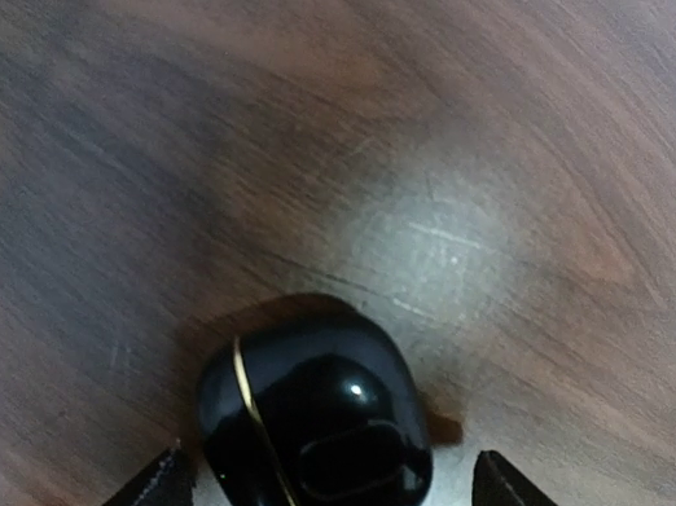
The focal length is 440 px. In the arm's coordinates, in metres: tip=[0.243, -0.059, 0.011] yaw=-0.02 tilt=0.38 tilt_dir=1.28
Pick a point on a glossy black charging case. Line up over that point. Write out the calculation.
Glossy black charging case: pixel (316, 426)
Going straight down, the gripper lands at: (332, 477)
Error right in the image ≈ -0.004 m
Error up in the image ≈ 0.022 m
Image right, in the arm's axes = (cos(yaw), sin(yaw)) = (cos(-0.02), sin(-0.02)) = (1.000, -0.020)
Image up, in the arm's axes = (-sin(yaw), cos(yaw)) = (0.020, 1.000)
Move = error right · image right + error up · image up = -0.004 · (1.000, -0.020) + 0.022 · (0.020, 1.000) = (-0.004, 0.022) m
New position = tip + move = (0.243, -0.059) + (-0.004, 0.022) = (0.239, -0.037) m
Distance to move = √((-0.004)² + 0.022²) = 0.022 m
Lined up before moving (within 0.02 m)? 0.022 ≥ 0.02, so no
